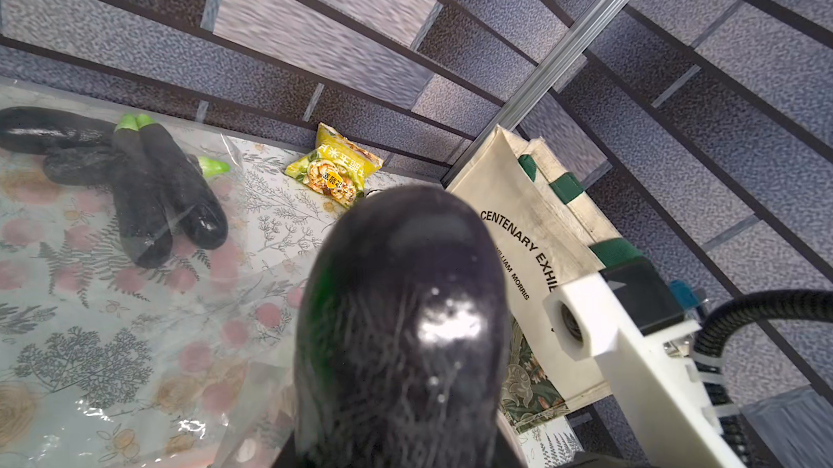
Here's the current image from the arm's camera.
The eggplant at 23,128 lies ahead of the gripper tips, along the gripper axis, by 0.257 metres.
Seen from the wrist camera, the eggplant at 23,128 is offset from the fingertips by 0.337 metres left.
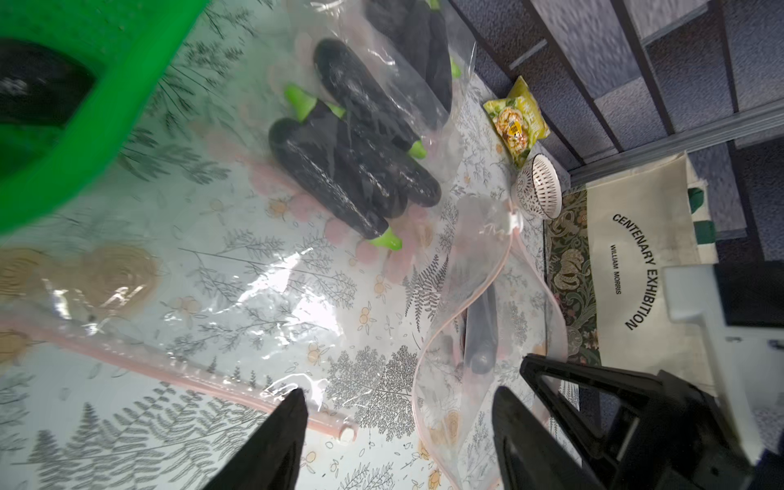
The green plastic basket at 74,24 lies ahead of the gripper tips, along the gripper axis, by 0.169 metres.
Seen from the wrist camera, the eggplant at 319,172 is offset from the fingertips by 0.069 metres left.
